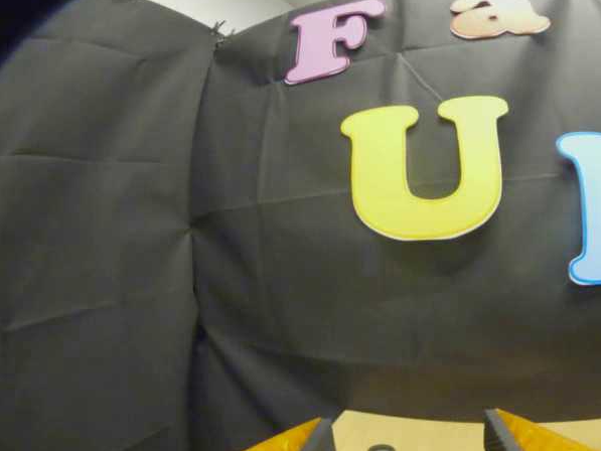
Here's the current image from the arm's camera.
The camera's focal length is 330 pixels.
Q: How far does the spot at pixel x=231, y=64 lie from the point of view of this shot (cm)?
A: The spot at pixel x=231, y=64 sits about 94.5 centimetres away.
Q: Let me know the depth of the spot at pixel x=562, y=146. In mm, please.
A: The depth is 456 millimetres.
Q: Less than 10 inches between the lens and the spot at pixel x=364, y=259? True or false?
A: False.
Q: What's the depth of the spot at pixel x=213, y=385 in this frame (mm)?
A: 820 millimetres.
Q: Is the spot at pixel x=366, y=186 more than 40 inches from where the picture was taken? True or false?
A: False.
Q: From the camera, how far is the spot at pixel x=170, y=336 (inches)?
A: About 30.5 inches from the camera.
